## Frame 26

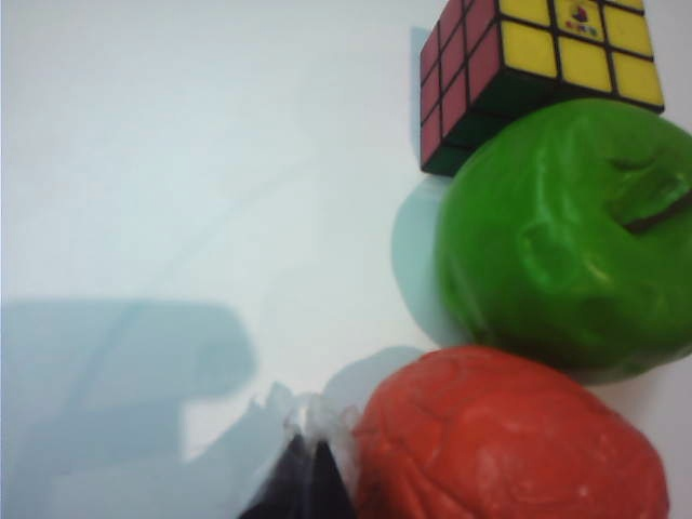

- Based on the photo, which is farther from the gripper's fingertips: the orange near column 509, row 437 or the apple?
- The apple
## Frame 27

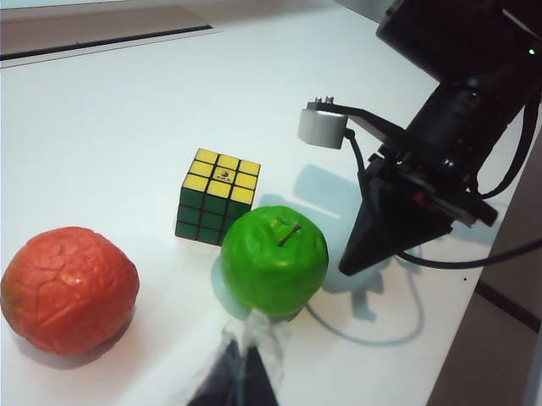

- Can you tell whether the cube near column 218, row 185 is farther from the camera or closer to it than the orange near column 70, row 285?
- Farther
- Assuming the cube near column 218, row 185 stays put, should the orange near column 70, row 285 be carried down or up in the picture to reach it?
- Up
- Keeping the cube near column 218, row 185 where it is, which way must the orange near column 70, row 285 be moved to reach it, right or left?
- Right
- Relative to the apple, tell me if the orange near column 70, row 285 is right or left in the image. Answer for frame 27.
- Left
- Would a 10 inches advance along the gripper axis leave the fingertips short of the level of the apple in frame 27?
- No
